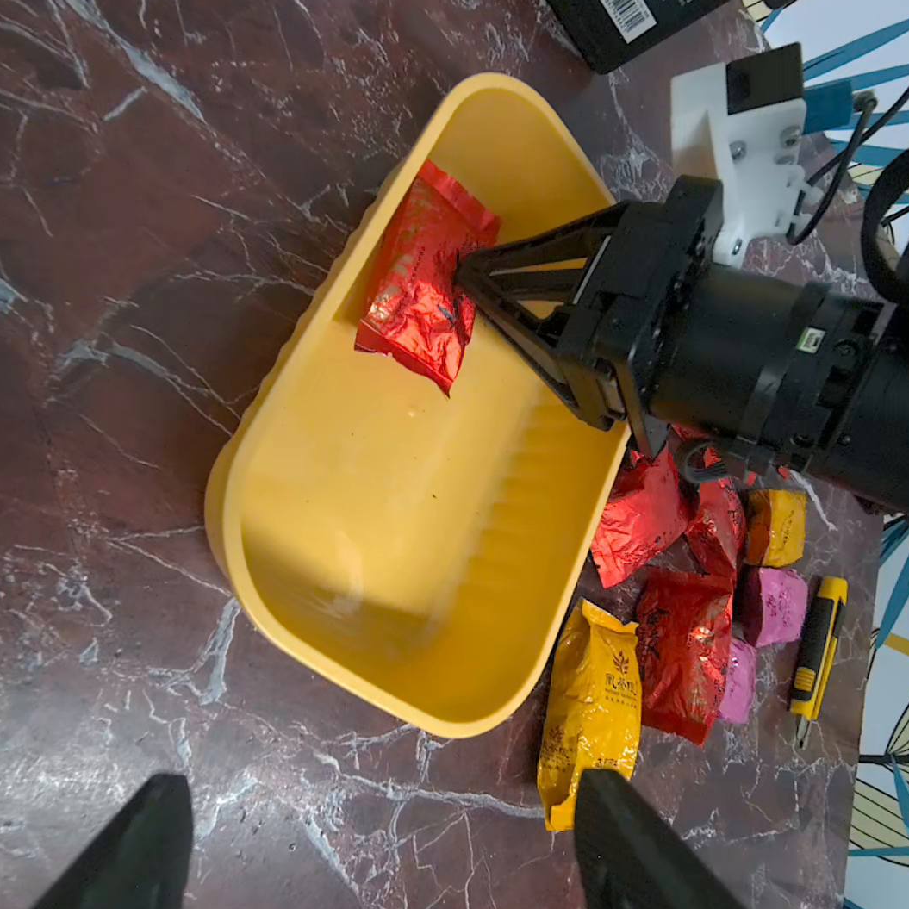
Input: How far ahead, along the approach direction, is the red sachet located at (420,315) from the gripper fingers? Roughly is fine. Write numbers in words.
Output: twenty centimetres
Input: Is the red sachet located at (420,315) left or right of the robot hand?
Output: right
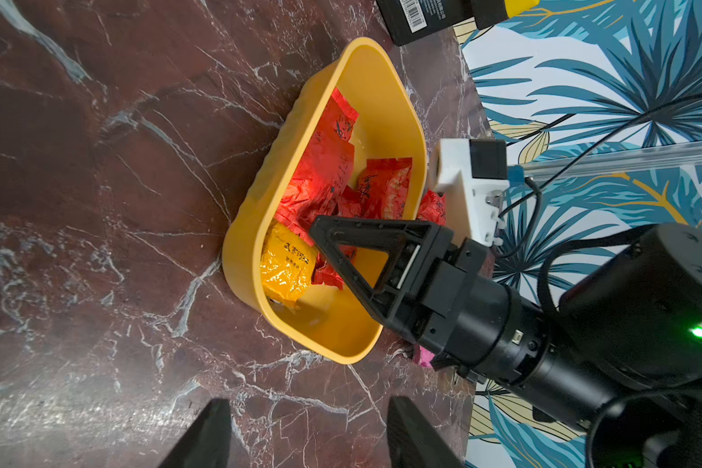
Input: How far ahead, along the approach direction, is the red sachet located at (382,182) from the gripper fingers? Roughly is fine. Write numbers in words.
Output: twenty-five centimetres
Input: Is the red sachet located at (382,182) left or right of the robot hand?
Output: right
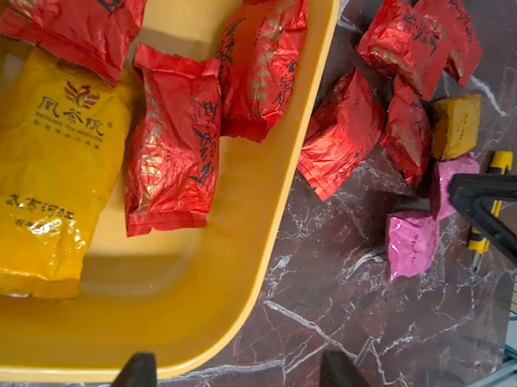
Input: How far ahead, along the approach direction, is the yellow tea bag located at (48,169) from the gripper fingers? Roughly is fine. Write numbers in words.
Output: eight centimetres
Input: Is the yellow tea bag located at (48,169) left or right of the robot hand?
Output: left
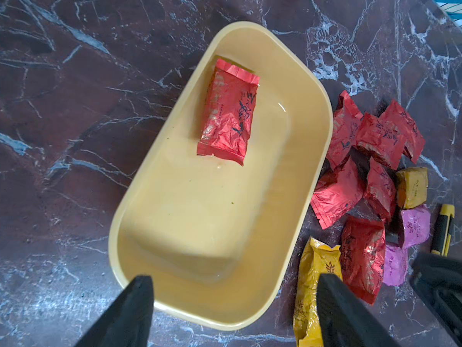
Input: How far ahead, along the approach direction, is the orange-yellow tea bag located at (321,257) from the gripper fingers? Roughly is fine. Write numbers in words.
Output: seventeen centimetres
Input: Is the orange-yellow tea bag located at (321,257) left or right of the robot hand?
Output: right
